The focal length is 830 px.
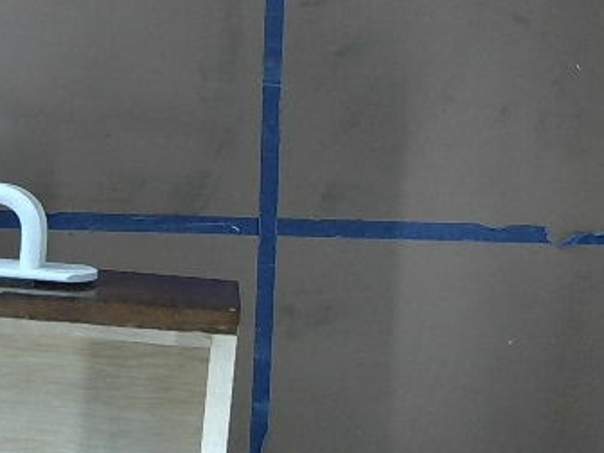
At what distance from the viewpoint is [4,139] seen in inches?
17.36

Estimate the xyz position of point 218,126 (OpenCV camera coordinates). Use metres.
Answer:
(-0.045, -0.054, 0.447)

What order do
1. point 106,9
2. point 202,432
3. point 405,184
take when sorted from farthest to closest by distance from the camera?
point 405,184 > point 106,9 > point 202,432

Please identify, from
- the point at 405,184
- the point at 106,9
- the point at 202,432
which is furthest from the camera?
the point at 405,184

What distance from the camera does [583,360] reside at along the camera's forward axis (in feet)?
1.593

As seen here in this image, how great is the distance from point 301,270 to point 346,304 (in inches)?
1.26

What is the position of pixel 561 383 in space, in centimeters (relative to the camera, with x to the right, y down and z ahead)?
(14.7, 8.9, 48.7)

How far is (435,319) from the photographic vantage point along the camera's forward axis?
0.475 metres

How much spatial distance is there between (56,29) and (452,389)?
297mm

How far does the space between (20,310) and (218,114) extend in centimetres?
19.8

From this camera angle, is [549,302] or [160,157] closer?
[160,157]

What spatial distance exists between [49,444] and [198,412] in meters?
0.065

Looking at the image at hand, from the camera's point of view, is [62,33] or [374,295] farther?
[374,295]

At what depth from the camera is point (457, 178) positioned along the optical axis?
0.461m

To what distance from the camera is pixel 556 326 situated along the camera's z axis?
0.481m

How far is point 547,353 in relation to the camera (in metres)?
0.483

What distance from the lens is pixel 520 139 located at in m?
0.460

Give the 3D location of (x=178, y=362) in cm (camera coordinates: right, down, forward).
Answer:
(-4.9, 5.4, 33.2)

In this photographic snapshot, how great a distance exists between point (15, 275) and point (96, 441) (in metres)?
0.087

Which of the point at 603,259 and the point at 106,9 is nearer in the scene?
the point at 106,9

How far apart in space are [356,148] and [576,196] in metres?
0.124

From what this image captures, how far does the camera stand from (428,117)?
454 millimetres

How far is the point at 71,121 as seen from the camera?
442 millimetres
